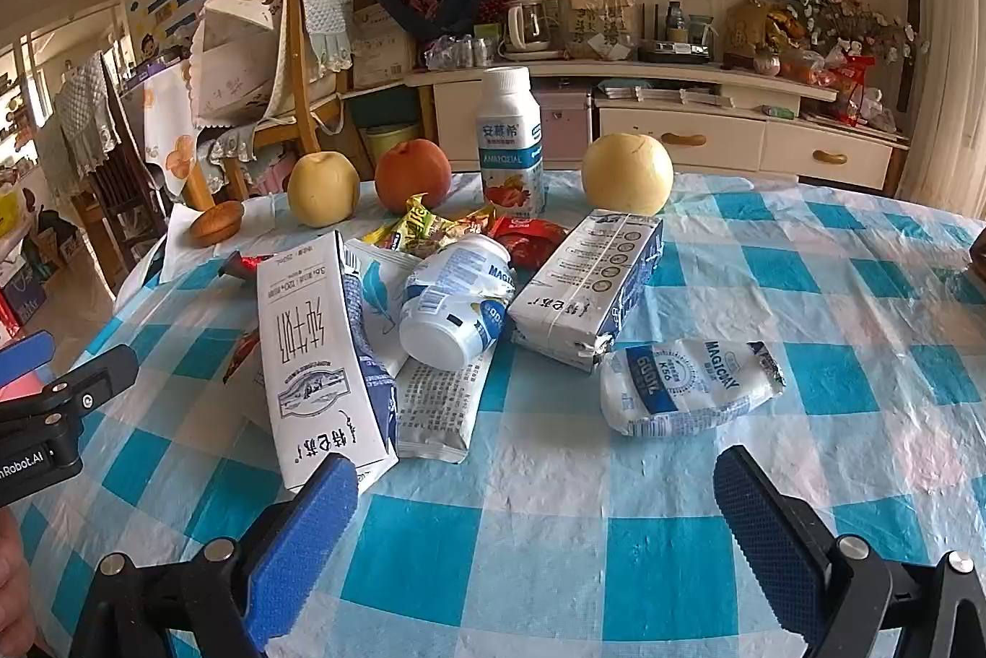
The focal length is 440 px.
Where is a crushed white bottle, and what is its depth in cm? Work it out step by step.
Position in the image: (455, 305)
Edges: (407, 285), (504, 318)
Span in the image = √((504 - 407)² + (318 - 285)²) = 102 px
Physical span ≈ 5.6 cm
Depth = focal length × physical span / span in the image = 440 × 5.6 / 102 = 24.2 cm
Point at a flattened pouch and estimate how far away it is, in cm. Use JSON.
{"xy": [687, 387], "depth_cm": 20.6}
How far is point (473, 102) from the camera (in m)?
1.33
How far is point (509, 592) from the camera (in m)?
0.16
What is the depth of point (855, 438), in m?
0.19
